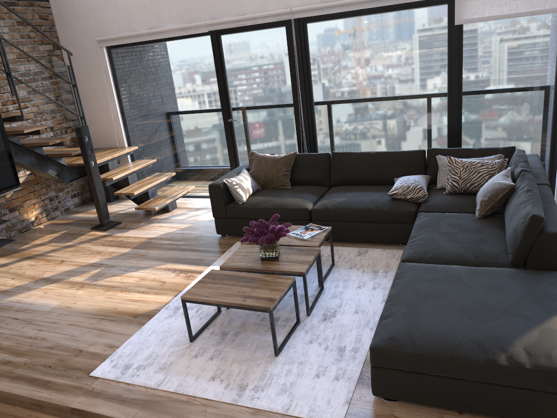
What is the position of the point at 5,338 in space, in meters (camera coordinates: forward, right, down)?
(3.59, -2.03, 0.91)

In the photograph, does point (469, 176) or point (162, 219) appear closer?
point (469, 176)

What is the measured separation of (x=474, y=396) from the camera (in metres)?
2.29

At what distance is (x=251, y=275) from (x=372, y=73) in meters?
2.90

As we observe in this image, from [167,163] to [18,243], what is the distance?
6.73ft

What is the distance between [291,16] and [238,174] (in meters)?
1.78

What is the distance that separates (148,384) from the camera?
2879 millimetres

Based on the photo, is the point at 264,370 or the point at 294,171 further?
the point at 294,171

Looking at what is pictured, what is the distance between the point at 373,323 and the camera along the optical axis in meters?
3.21

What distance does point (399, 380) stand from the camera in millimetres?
2421

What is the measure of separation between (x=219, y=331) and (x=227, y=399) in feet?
2.31

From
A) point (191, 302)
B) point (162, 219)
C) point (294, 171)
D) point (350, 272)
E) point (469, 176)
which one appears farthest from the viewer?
point (162, 219)

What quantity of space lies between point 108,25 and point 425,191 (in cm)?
441

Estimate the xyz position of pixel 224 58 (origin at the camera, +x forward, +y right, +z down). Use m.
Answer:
(5.69, -0.64, -1.86)

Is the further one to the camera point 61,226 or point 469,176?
point 61,226

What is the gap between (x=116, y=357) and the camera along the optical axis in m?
3.18

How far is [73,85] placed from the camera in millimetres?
5369

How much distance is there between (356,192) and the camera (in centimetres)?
470

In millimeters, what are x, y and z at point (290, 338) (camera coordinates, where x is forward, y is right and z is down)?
(3160, 77, 798)

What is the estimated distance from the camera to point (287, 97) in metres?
5.57

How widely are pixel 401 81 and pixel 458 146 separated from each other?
90 centimetres

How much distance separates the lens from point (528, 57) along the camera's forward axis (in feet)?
14.9

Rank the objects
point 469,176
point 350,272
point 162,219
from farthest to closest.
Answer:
point 162,219 > point 469,176 > point 350,272
